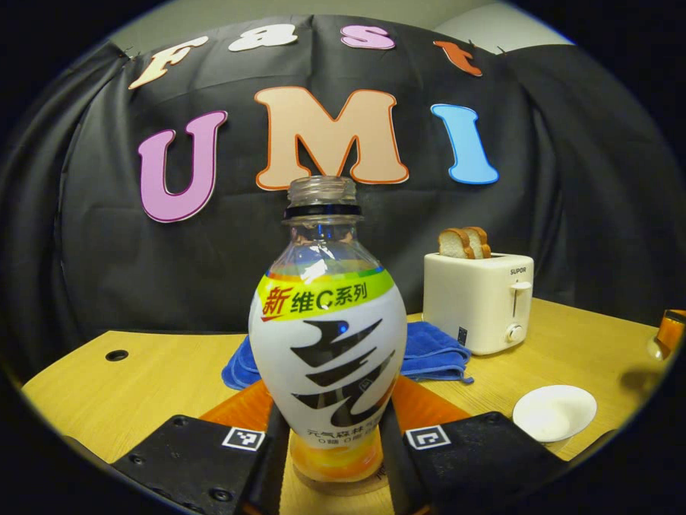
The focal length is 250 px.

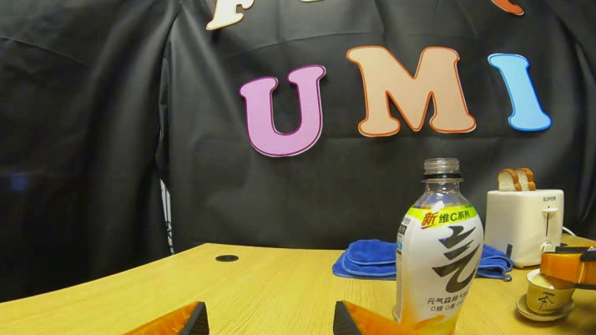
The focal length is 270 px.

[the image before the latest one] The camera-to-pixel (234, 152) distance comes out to 55.5 centimeters.
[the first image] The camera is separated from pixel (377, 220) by 64.9 centimeters.
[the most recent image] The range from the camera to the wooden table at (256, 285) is 46.0 centimeters.
